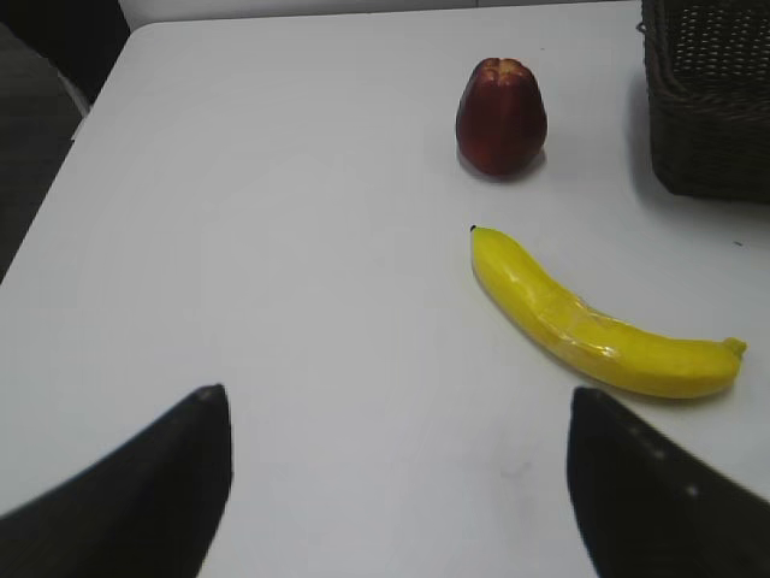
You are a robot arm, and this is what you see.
The side of the image the black basket at x=710, y=104 must move toward to reach the banana is the left.
Toward the banana, the apple must move in the image in this vertical direction: down.
In image terms, the vertical direction the banana must move to reach the black basket at x=710, y=104 is up.
Since the apple won't move, the black basket at x=710, y=104 must go to the left in the image to meet it.
